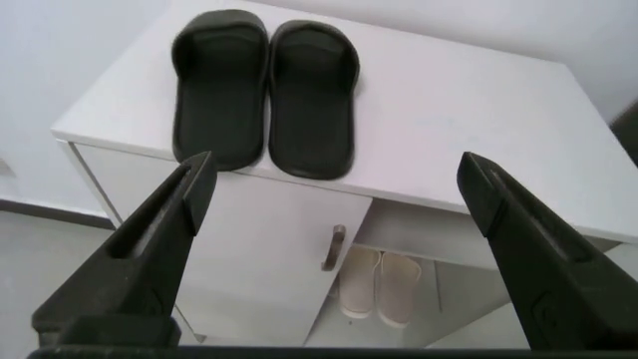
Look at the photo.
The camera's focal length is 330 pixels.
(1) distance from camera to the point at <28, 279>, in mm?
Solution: Roughly 968 millimeters.
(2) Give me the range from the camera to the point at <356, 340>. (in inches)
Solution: Roughly 32.6 inches.
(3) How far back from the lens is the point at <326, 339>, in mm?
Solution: Roughly 829 millimeters.
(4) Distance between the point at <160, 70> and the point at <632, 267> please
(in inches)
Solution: Roughly 25.4 inches.
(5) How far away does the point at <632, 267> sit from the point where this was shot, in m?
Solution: Roughly 0.404 meters.
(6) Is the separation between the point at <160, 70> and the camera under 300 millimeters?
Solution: No.
